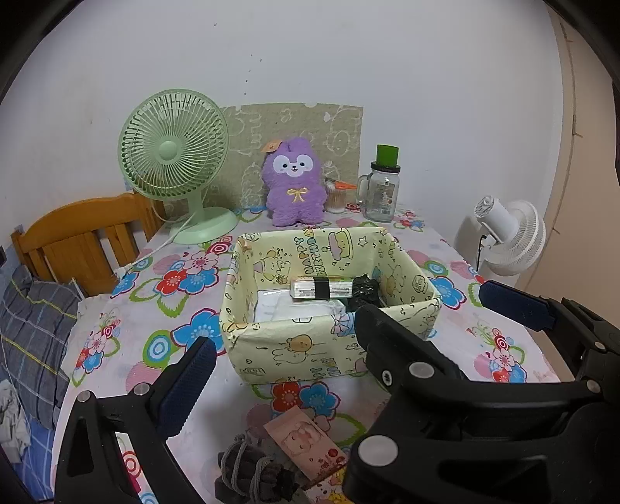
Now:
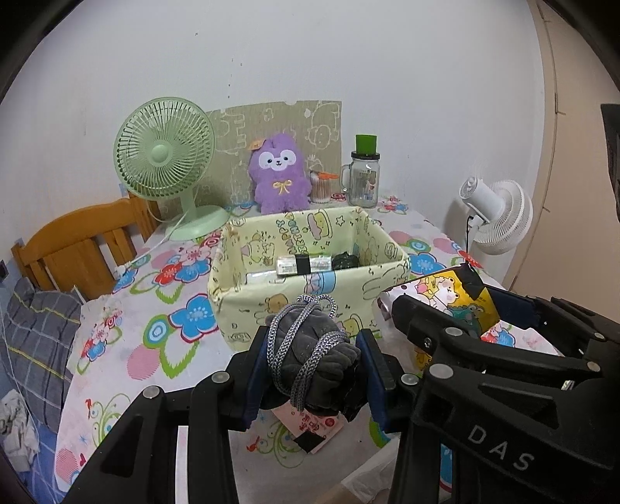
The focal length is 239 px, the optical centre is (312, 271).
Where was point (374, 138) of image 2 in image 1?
[396, 149]
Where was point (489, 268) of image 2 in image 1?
hidden
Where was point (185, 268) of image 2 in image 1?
[189, 277]
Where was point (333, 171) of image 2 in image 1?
[349, 180]
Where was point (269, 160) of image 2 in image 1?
[285, 164]
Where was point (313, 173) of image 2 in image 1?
[329, 181]
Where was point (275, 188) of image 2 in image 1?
[289, 195]
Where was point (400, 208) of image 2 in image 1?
[416, 225]
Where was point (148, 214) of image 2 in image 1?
[152, 213]
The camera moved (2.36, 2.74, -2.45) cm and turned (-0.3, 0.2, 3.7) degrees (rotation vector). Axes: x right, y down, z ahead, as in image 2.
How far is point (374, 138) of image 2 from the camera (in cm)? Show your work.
Same point in image 1: (396, 149)
Lens distortion: too large to triangulate
Depth ≈ 49.3 cm
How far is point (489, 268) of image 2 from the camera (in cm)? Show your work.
Same point in image 1: hidden, so can't triangulate
Depth ≈ 104.2 cm
